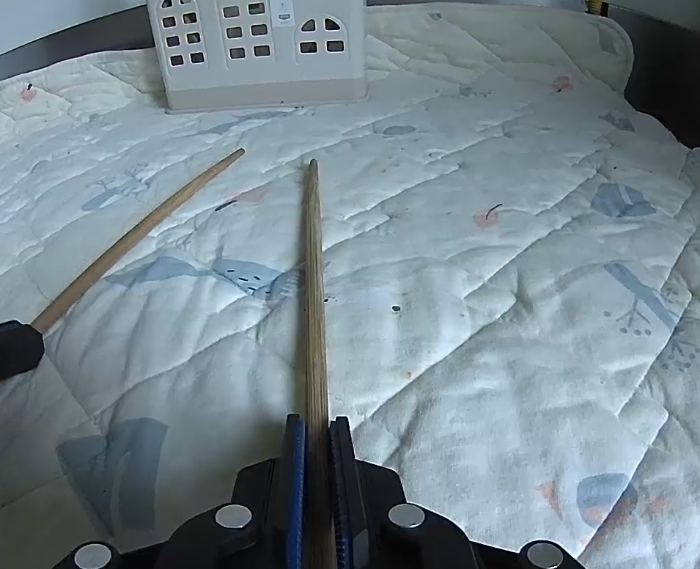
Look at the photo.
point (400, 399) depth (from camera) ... 13.4 centimeters.
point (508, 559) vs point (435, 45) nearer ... Point (508, 559).
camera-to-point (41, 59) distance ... 41.2 centimeters.
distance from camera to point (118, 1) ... 39.7 centimeters.
